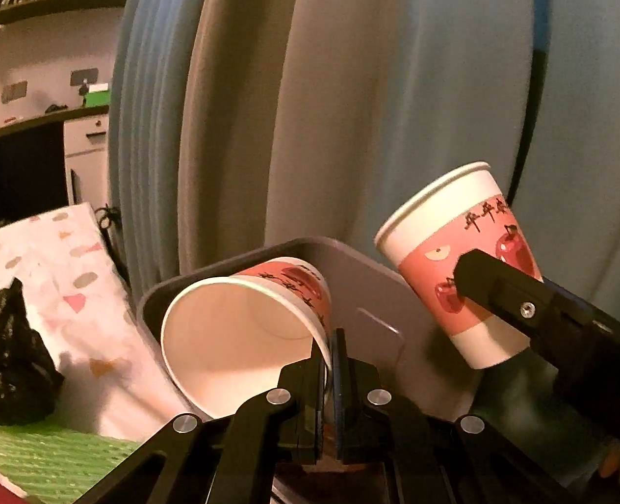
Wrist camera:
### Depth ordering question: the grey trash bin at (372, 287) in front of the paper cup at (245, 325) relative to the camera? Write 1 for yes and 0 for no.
0

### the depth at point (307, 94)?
282 millimetres, roughly.

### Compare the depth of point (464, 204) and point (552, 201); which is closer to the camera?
point (464, 204)

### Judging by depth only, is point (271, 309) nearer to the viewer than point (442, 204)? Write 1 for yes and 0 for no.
0

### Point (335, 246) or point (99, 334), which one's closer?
Pretty sure it's point (99, 334).

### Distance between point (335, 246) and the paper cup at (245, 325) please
Estimated: 201 millimetres.

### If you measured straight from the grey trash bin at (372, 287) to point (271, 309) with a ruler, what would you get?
They're about 186 millimetres apart.

